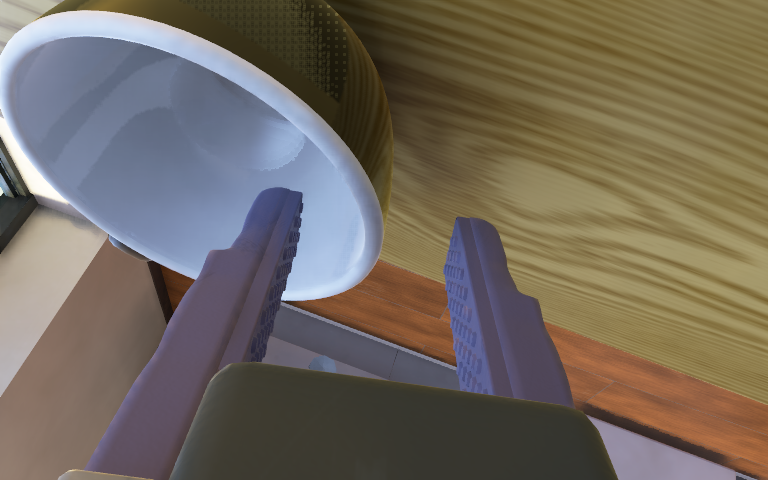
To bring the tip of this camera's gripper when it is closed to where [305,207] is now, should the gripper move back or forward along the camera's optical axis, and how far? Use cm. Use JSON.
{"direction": "forward", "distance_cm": 4.4}

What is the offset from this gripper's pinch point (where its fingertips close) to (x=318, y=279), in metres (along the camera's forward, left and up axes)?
(0.025, 0.018, -0.014)

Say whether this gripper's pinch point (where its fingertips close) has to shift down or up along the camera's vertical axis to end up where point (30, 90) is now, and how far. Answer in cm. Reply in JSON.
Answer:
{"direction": "up", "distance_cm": 3.6}

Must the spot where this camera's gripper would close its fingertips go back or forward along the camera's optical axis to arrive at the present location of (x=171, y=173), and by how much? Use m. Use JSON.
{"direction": "forward", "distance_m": 0.044}

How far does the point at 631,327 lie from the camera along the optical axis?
26.9 cm

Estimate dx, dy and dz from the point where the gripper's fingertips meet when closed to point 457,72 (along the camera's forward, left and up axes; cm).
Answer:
(1.9, -2.4, 4.7)

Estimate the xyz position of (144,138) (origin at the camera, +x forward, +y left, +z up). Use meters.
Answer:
(0.206, 0.078, 0.033)

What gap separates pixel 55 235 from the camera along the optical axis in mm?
1727

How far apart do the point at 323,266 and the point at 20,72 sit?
94 mm

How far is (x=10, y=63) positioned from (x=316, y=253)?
0.316ft

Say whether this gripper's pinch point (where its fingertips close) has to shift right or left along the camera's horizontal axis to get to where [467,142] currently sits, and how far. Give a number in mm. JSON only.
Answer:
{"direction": "right", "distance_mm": 30}

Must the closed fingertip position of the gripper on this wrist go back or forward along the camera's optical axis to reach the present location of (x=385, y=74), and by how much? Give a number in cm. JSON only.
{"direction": "forward", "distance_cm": 2.8}

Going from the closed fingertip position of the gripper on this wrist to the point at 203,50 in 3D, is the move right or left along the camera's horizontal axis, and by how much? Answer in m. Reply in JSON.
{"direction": "left", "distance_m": 0.033}

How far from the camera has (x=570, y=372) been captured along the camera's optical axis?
1938mm

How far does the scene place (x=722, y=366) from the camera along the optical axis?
272 mm

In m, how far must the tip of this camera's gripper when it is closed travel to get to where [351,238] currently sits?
0.022

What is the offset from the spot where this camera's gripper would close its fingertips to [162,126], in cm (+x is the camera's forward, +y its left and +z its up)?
(4.0, 7.1, 3.5)

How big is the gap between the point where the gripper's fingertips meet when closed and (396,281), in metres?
1.644

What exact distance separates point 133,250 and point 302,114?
11.6cm

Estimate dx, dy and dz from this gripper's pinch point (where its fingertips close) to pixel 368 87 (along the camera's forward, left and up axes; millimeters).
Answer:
(-14, 2, 35)
